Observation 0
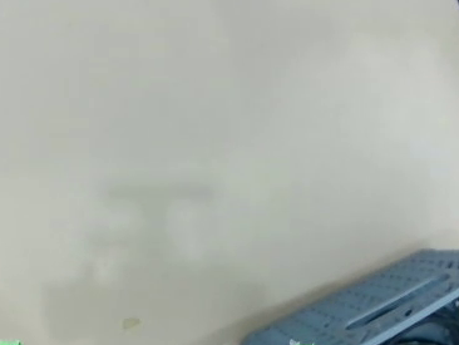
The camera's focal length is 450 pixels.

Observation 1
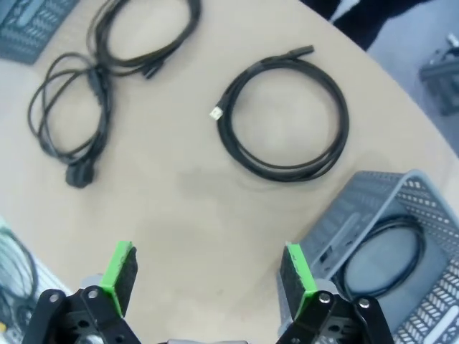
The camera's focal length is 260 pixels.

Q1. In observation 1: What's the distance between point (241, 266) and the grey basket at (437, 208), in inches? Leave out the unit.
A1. 10.5

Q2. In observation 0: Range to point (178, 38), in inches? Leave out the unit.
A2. 13.6

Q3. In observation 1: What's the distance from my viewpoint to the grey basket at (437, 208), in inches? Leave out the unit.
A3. 8.8

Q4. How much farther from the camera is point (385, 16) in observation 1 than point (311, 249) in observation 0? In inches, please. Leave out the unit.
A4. 9.6

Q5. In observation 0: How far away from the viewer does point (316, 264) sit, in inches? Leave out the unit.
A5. 13.8

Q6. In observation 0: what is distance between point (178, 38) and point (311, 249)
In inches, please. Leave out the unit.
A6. 7.6

